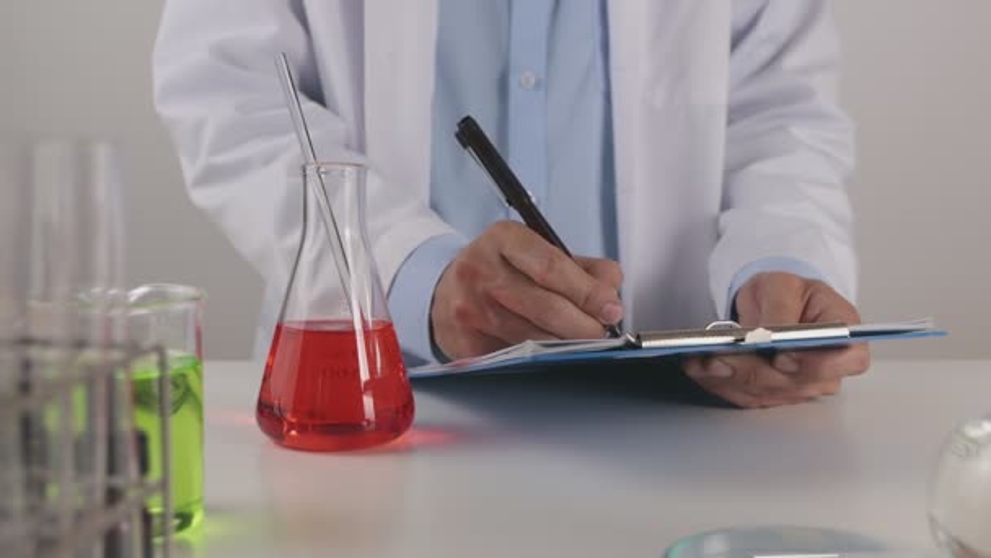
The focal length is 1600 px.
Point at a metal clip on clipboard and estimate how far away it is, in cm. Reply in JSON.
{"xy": [740, 335], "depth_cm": 74.7}
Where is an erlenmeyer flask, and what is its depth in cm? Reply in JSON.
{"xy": [334, 330], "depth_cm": 75.3}
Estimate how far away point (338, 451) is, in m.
0.770
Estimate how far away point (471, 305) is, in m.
0.883
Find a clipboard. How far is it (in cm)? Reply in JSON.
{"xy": [678, 343], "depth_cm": 74.2}
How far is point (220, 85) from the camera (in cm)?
113.7
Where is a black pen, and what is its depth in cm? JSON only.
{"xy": [510, 186], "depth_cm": 90.8}
